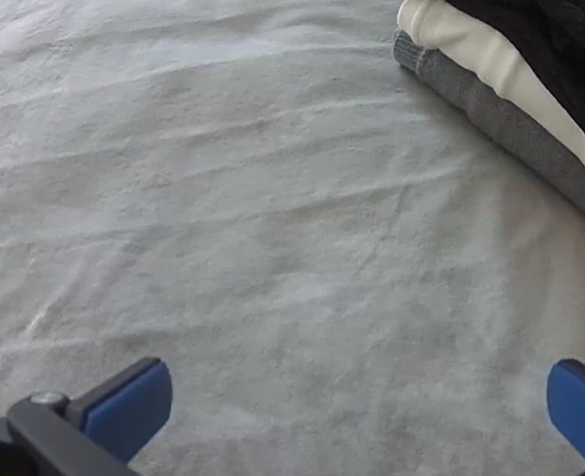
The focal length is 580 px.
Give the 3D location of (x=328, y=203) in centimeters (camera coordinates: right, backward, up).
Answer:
(1.9, -30.5, 1.8)

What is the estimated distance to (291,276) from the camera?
0.279 meters

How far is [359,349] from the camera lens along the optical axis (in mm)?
256

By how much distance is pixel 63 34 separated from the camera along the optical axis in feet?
1.270

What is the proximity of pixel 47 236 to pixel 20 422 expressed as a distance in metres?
0.225

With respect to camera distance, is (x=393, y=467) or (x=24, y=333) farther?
(x=24, y=333)

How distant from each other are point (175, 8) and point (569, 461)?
1.260 ft

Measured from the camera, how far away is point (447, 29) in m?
0.305

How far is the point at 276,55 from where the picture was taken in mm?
372

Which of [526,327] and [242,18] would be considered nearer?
[526,327]

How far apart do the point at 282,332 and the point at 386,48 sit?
0.723 ft

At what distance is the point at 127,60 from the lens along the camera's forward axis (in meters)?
0.370

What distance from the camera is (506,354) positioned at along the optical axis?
255 mm

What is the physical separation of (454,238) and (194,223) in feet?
0.438

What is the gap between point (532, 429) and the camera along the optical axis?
23.1 cm

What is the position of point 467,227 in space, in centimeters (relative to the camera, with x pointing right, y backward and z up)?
(9.1, -29.7, 0.5)

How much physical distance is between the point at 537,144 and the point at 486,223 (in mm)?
57

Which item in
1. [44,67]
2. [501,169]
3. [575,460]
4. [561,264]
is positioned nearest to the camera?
[575,460]

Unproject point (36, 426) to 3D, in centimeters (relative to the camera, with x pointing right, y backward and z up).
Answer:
(-4.1, -8.3, -3.0)

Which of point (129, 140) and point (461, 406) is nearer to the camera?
point (461, 406)

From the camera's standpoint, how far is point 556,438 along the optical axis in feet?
0.749

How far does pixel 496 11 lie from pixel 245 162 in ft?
0.523

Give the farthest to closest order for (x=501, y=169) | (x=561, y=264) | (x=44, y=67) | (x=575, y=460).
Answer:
(x=44, y=67)
(x=501, y=169)
(x=561, y=264)
(x=575, y=460)
